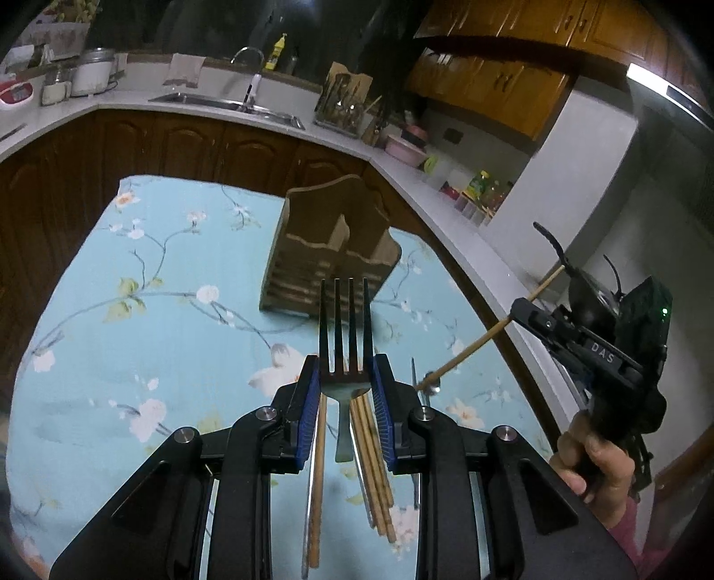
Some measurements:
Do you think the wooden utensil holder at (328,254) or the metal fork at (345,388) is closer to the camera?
When the wooden utensil holder at (328,254) and the metal fork at (345,388) are compared by distance to the camera, the closer is the metal fork.
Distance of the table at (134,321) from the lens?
From the viewpoint of this photo, the table at (134,321) is 246 millimeters away.
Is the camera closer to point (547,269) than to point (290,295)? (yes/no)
No.
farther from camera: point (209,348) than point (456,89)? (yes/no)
No.
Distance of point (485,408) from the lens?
Seen from the camera, point (485,408) lies at a depth of 379 millimeters.
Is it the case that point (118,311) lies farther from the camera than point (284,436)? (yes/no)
Yes.
